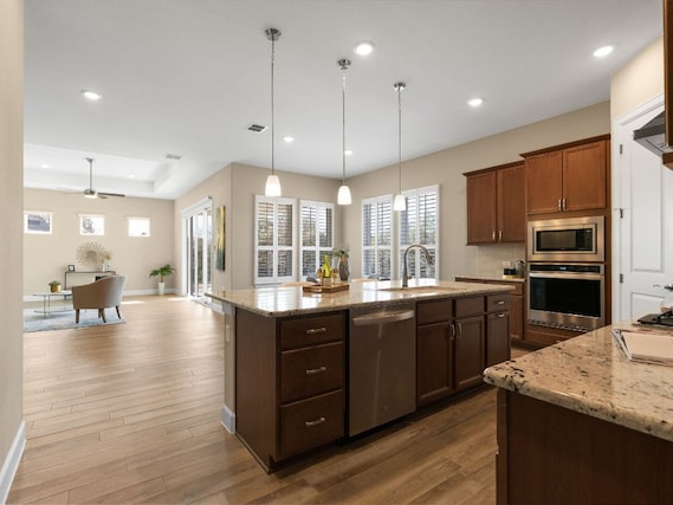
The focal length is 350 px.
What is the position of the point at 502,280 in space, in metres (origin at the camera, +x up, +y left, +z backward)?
(-0.36, -2.08, -4.51)

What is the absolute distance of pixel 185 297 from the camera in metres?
9.79

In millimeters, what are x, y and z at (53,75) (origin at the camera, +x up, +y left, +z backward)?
(1706, 2722, -3275)

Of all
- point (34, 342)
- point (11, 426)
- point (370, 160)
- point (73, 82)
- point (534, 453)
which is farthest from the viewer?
point (370, 160)

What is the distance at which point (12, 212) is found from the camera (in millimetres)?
1870

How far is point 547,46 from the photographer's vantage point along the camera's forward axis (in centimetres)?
299

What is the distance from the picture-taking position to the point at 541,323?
4.12 meters

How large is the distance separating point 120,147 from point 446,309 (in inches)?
220

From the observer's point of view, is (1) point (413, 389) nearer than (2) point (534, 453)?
No

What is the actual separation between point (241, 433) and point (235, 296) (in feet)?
2.87

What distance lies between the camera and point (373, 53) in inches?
119

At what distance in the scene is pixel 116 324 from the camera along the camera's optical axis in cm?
582

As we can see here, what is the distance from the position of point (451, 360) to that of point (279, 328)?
5.06 ft

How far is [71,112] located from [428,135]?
15.3 feet

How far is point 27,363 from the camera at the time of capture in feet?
12.0

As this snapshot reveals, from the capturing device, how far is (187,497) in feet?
5.57

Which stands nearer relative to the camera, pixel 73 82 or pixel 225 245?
pixel 73 82

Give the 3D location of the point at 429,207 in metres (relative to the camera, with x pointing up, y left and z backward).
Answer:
(0.76, -1.58, -6.02)

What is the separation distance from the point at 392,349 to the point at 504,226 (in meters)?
3.18

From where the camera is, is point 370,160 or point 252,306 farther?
point 370,160

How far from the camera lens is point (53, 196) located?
9323 millimetres

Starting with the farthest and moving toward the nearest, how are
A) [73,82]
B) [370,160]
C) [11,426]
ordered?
1. [370,160]
2. [73,82]
3. [11,426]

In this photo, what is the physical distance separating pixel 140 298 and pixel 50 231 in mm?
2976
